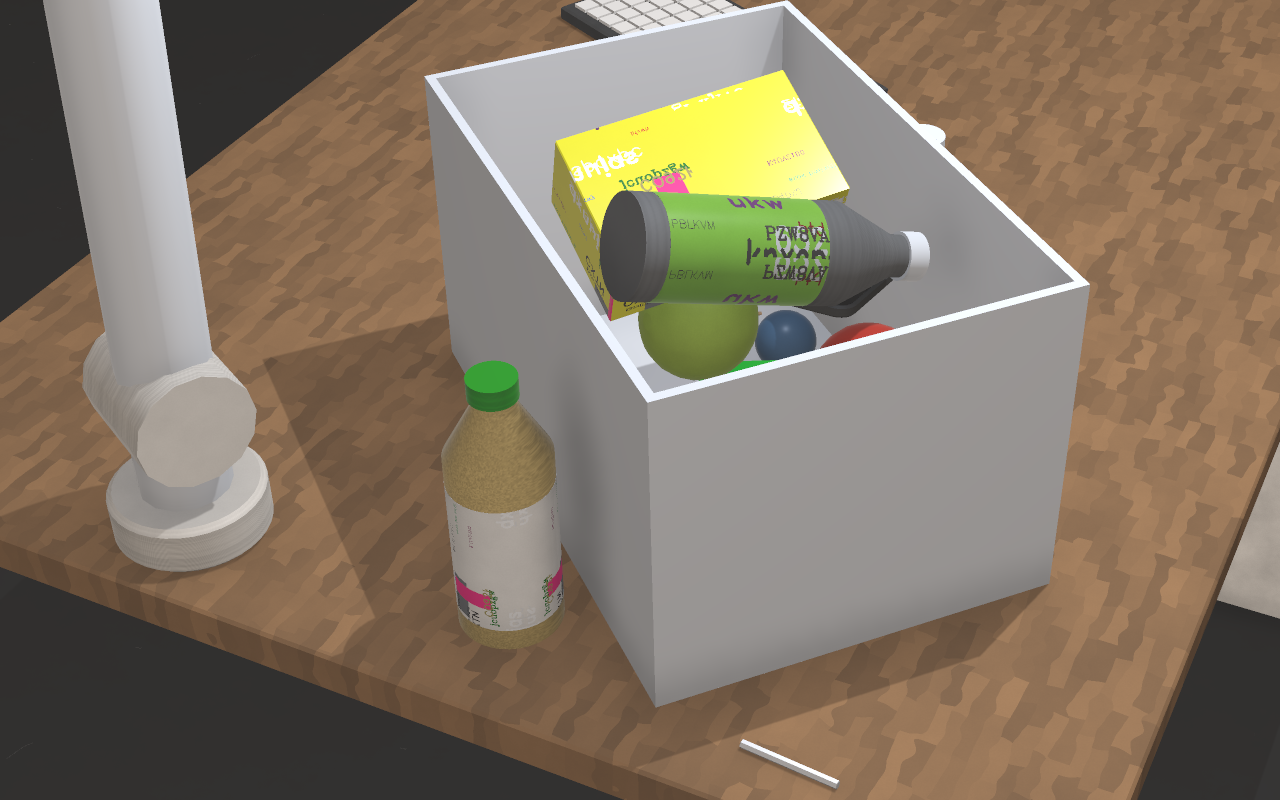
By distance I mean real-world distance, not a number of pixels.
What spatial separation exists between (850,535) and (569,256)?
14.81 inches

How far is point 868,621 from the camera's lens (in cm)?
116.7

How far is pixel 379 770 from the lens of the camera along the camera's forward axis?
2.297 meters

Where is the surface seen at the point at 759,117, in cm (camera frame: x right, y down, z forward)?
(7.3, -17.4, 122.1)

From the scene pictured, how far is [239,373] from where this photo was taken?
55.27 inches

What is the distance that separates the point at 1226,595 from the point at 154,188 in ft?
5.707

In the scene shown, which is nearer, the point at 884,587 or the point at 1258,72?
the point at 884,587

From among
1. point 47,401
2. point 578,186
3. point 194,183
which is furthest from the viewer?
point 194,183

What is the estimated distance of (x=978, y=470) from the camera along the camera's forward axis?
1129 mm

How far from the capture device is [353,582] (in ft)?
4.027

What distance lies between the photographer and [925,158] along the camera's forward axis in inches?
47.70

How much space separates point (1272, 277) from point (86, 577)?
0.868 metres

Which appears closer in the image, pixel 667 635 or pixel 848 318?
pixel 667 635

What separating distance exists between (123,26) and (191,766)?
1.433 m

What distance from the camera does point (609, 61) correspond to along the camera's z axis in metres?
1.326

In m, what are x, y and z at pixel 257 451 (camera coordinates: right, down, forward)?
(-0.257, 0.035, 1.333)

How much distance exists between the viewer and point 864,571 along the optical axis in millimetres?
1140

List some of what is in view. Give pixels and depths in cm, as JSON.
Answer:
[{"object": "ball", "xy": [784, 335], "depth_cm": 135.7}, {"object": "bottle", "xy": [503, 515], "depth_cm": 111.5}]
